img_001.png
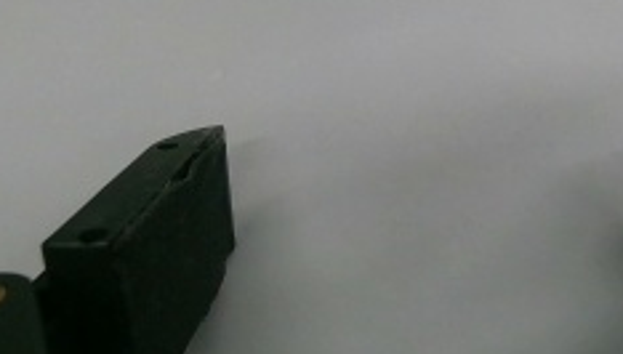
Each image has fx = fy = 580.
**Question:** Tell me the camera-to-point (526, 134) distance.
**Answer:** 4.4 inches

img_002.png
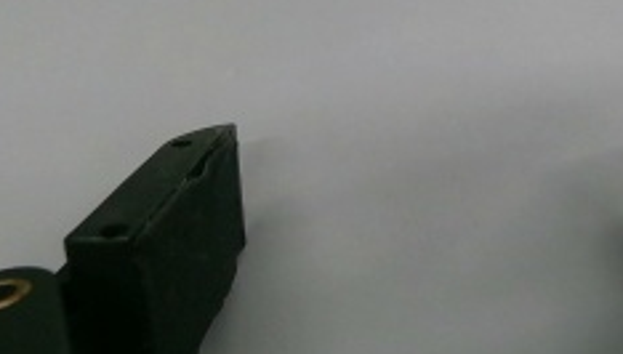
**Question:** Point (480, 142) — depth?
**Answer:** 4.5 inches

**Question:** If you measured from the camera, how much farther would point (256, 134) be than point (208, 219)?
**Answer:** 1.6 inches

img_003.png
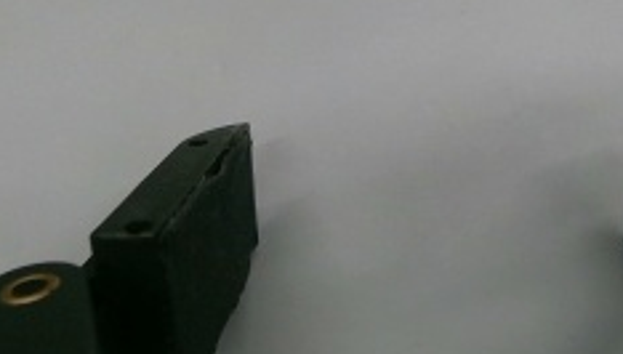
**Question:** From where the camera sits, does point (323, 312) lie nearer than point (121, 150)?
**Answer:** yes

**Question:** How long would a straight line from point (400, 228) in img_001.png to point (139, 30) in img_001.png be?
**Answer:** 2.9 inches

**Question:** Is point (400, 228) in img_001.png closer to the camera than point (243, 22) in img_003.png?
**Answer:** yes

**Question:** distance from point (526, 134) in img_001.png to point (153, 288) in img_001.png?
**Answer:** 3.0 inches

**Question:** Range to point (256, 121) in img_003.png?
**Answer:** 4.9 inches

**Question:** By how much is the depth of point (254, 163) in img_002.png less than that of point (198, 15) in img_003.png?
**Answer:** 0.9 inches

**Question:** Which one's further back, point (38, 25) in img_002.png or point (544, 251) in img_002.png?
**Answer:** point (38, 25) in img_002.png

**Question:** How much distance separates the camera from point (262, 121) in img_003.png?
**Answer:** 4.9 inches

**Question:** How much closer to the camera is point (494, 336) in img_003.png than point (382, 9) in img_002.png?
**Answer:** 1.3 inches

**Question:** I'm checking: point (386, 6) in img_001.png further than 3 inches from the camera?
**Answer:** yes

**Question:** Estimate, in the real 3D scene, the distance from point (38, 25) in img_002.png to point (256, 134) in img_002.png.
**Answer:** 2.4 inches

